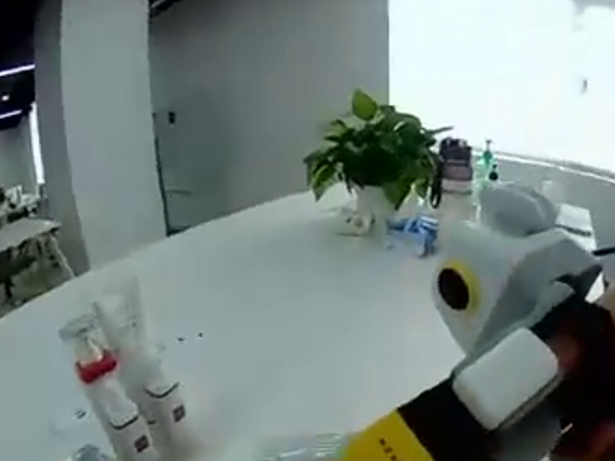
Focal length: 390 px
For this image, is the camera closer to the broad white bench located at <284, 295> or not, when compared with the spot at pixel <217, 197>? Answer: Yes.
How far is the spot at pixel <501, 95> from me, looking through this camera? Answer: About 1.99 m.
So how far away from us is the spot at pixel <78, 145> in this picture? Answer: About 2.26 m.
